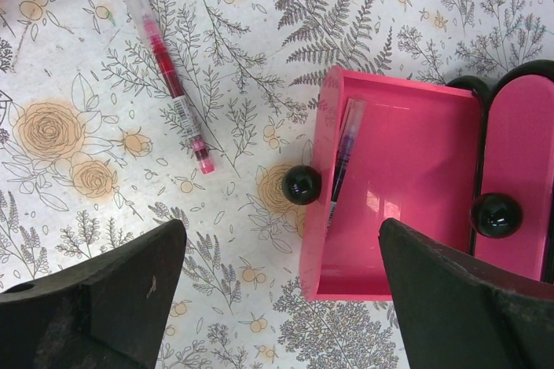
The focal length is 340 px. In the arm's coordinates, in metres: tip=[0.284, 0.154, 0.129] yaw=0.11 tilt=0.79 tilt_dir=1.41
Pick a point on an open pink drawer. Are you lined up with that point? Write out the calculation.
Open pink drawer: pixel (411, 188)
Going straight down, the gripper lands at: (243, 188)
Offset right in the image ≈ 0.145 m
Offset up in the image ≈ -0.005 m
Image right, in the arm's axes = (cos(yaw), sin(yaw)) = (cos(0.11), sin(0.11)) = (0.994, 0.110)
Image up, in the arm's axes = (-sin(yaw), cos(yaw)) = (-0.110, 0.994)
Move = offset right × image right + offset up × image up = 0.145 × (0.994, 0.110) + (-0.005) × (-0.110, 0.994) = (0.145, 0.011) m
New position = tip + move = (0.284, 0.154) + (0.145, 0.011) = (0.429, 0.165) m
Distance to move = √(0.145² + 0.011²) = 0.145 m
Lined up (within 0.02 m)? 0.145 ≥ 0.02, so no
